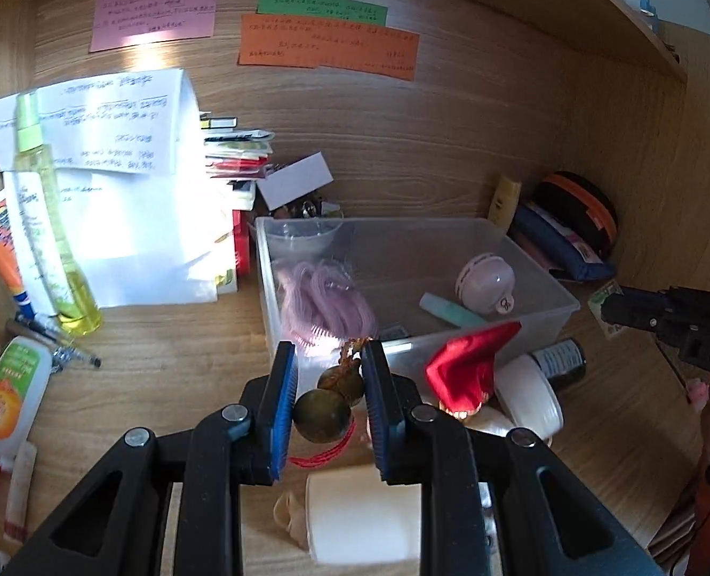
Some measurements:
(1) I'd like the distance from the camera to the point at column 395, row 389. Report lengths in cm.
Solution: ~9.1 centimeters
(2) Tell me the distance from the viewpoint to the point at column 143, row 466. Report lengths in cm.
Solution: ~5.3 centimeters
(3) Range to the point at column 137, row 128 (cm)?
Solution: ~15.2 centimeters
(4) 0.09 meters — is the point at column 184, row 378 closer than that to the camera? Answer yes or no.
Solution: No
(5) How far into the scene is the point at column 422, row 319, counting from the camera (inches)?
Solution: ~12.2 inches
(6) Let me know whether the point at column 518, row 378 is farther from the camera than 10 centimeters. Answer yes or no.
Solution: Yes
